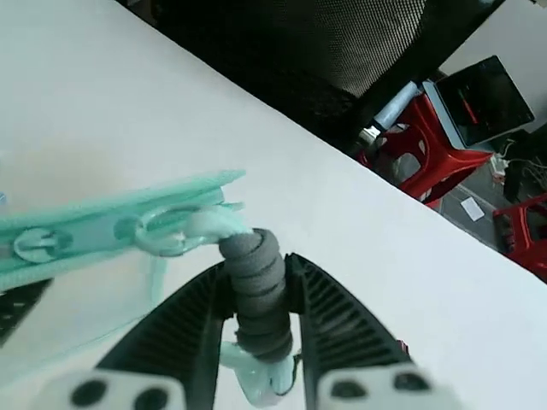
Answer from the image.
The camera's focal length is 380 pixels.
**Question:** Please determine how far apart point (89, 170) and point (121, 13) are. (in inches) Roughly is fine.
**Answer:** 9 inches

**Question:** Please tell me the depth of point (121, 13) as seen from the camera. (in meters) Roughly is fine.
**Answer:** 0.45 meters

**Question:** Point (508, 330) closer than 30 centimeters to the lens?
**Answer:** no

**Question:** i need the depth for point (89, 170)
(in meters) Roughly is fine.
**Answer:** 0.34 meters

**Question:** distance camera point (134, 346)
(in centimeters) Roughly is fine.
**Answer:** 9 centimeters

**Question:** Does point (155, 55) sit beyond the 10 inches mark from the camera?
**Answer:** yes

